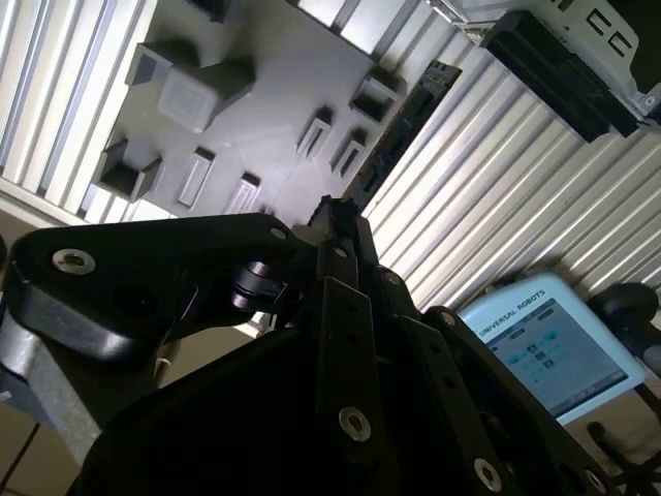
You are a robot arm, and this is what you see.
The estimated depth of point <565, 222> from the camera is 40.9 cm.
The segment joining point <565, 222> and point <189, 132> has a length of 37.4 cm.
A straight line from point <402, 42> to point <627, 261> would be 33.2 cm long.
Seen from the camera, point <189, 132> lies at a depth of 36.3 cm.
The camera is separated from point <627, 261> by 43.2 cm.
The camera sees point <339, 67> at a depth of 33.8 cm.
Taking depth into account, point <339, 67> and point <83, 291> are 31.7 cm apart.
